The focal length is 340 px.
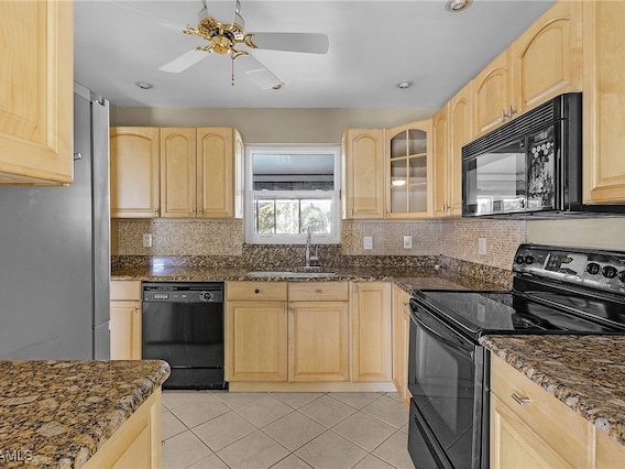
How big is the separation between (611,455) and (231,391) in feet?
7.76

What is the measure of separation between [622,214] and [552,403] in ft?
2.70

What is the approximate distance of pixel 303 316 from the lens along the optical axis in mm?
2552

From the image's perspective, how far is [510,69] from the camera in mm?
1586

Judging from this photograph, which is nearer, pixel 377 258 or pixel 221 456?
pixel 221 456

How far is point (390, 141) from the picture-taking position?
283cm

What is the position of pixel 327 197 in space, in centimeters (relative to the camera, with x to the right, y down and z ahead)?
(14, -36, 330)

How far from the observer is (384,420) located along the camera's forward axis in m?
2.21

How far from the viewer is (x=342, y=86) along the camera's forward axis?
267 cm

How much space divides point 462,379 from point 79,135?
168 cm

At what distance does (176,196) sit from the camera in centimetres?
284

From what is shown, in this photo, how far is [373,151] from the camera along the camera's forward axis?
2.85 metres

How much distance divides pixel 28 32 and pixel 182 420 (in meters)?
2.27

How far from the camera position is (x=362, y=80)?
2.58m

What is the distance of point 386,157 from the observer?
9.31ft

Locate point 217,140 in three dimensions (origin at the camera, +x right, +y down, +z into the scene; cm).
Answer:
(-80, -79, 284)

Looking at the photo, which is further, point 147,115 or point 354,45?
point 147,115

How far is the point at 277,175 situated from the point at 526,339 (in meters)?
2.60

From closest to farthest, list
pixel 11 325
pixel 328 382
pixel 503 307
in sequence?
1. pixel 11 325
2. pixel 503 307
3. pixel 328 382

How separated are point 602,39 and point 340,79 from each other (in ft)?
5.65

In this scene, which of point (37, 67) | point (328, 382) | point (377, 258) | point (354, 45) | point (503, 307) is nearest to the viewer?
point (37, 67)

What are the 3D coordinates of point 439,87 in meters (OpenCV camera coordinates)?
(1.00, -1.16, 2.70)

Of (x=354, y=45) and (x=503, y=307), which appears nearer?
(x=503, y=307)
